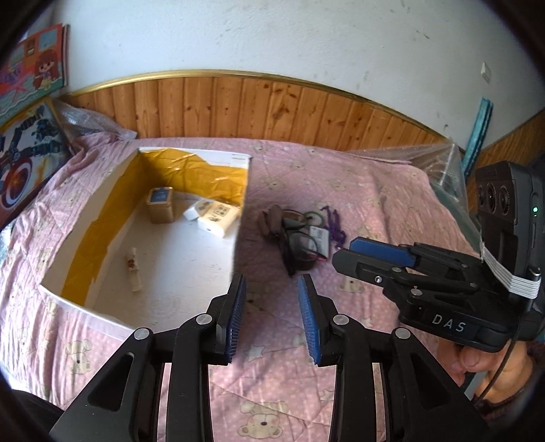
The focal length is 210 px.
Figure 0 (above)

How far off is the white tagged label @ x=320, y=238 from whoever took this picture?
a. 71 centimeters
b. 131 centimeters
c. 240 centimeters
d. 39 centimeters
d.

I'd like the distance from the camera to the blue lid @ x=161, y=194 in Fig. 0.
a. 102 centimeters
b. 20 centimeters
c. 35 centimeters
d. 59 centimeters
c.

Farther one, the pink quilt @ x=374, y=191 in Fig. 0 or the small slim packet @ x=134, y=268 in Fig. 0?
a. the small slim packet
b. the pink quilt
b.

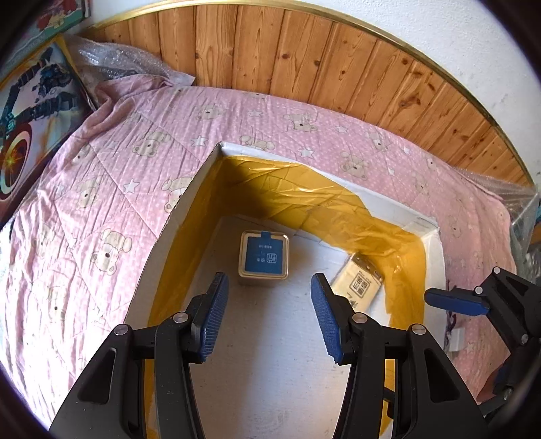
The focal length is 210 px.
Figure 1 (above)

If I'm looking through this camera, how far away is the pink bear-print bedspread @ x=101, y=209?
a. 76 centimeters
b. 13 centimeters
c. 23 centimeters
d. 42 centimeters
c.

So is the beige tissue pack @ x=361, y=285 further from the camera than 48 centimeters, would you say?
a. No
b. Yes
a.

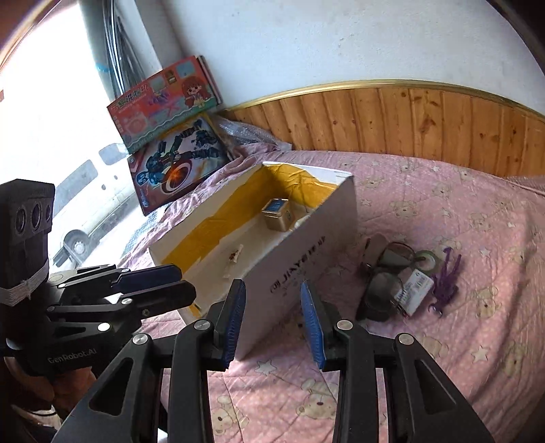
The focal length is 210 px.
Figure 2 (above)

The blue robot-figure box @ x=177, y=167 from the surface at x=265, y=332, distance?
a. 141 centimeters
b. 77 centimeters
b.

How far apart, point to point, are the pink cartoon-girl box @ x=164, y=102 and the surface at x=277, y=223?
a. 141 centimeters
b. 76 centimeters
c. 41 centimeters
b.

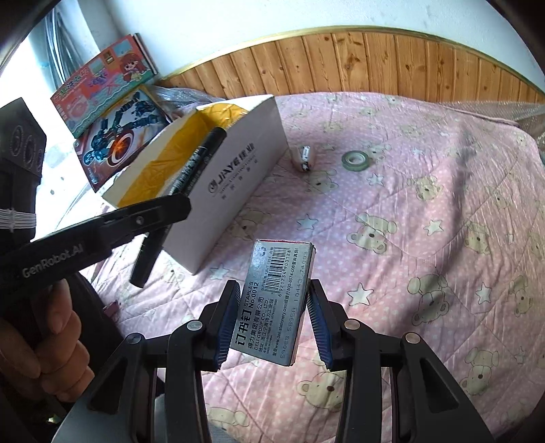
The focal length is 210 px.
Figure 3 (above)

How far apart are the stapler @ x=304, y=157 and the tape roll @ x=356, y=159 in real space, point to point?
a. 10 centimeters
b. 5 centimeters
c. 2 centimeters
a.

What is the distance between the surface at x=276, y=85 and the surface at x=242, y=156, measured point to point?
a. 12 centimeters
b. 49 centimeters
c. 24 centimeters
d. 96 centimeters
b.

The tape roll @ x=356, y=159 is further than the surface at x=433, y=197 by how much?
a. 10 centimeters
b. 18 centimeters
a.

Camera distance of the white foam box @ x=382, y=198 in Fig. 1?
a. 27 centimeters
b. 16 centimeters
b.

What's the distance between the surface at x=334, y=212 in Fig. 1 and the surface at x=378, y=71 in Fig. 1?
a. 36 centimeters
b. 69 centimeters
a.

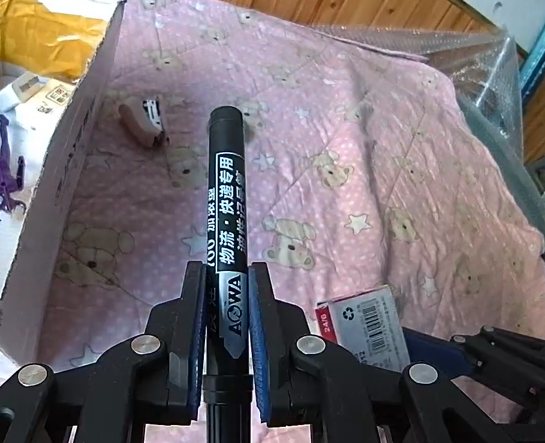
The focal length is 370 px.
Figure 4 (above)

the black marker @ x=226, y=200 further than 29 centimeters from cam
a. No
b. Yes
a.

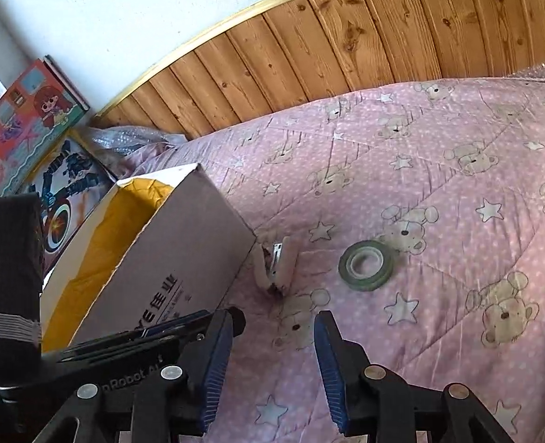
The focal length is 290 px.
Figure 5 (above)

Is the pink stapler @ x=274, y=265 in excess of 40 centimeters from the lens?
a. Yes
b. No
b.

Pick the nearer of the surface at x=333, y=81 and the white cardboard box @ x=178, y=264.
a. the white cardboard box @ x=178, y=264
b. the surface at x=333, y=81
a.

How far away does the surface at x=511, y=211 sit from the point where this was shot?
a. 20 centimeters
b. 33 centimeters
a.

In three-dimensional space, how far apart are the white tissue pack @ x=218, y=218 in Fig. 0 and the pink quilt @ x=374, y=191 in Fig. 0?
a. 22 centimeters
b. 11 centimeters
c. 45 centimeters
c.

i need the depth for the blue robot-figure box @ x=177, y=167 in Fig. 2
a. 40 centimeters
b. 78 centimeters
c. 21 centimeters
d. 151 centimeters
b.

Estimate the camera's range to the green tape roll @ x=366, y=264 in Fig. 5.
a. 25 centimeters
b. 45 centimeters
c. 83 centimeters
a.

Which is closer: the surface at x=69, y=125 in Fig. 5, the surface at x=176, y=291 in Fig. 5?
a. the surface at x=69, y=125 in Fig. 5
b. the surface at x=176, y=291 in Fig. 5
b.

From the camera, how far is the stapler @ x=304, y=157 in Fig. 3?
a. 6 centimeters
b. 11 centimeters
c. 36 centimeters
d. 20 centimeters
c.

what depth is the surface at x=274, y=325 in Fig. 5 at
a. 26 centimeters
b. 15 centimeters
a.

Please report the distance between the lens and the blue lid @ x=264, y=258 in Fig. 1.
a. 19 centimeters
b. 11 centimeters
a.

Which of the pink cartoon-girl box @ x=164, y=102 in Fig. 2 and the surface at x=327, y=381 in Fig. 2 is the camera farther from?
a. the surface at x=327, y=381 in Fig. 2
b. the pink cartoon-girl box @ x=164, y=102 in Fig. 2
b.

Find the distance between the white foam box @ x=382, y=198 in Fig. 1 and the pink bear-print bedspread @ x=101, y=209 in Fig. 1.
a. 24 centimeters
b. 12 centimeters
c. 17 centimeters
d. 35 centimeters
d.

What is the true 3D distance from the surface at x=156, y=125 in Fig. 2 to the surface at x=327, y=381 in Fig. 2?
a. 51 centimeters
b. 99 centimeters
b.

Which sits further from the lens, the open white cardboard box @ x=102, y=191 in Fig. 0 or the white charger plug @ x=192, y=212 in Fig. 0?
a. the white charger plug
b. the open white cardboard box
a.

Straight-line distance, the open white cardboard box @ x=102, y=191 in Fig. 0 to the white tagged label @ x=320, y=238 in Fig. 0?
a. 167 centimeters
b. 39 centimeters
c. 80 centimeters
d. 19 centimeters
b.

